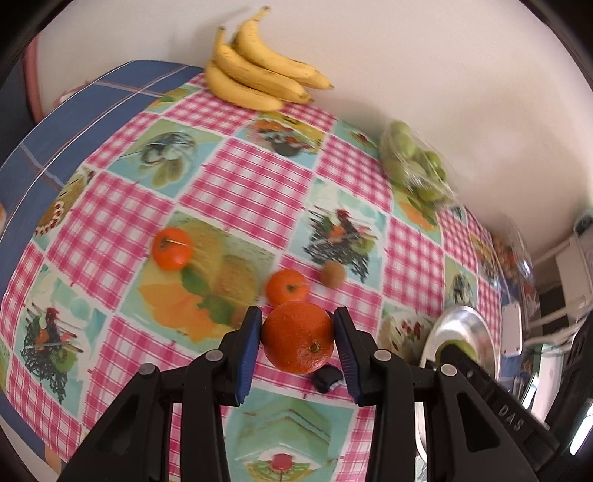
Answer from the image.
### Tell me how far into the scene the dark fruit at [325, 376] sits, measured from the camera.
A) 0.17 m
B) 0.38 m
A

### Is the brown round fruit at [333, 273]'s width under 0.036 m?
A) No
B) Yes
B

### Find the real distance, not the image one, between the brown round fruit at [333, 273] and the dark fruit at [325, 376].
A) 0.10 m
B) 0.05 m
A

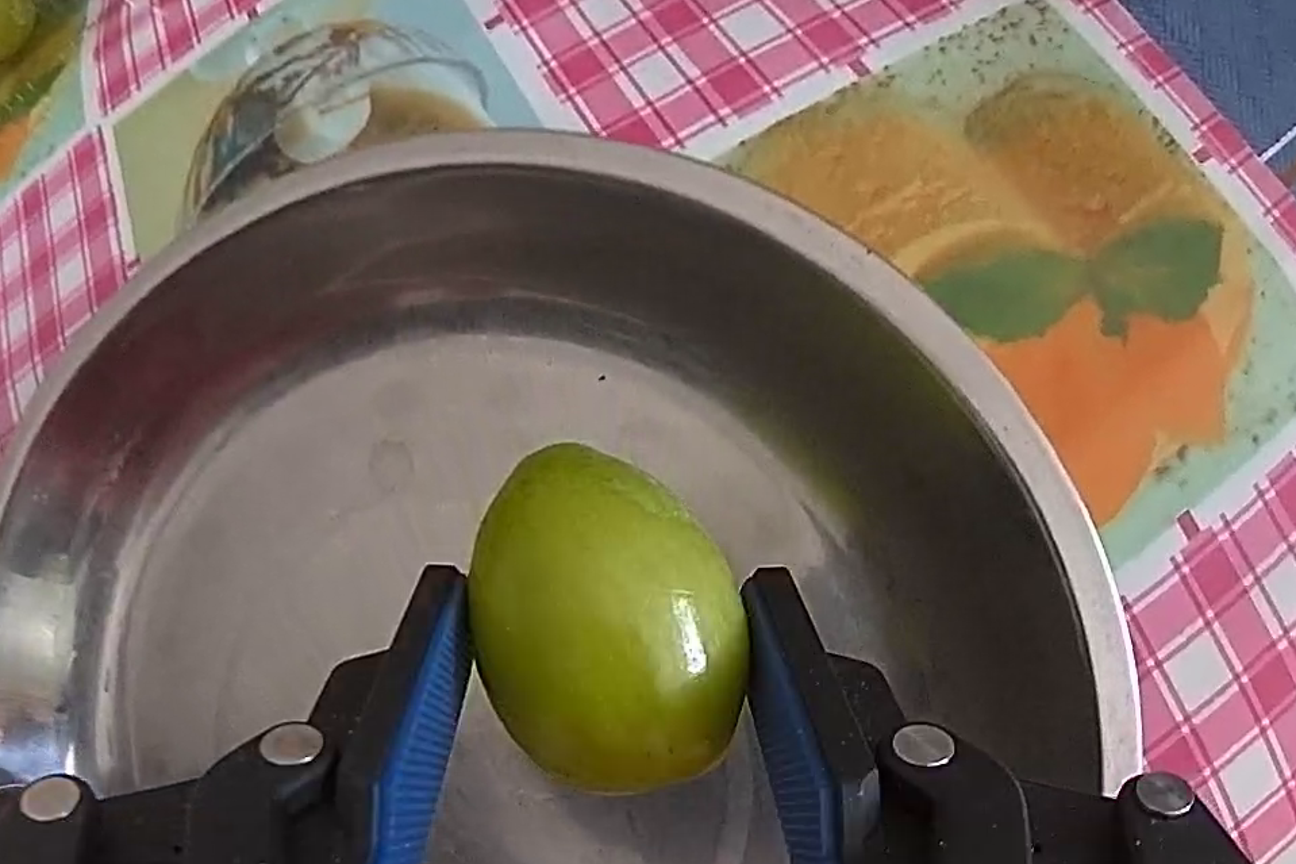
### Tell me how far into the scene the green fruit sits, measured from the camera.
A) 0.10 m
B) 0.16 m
A

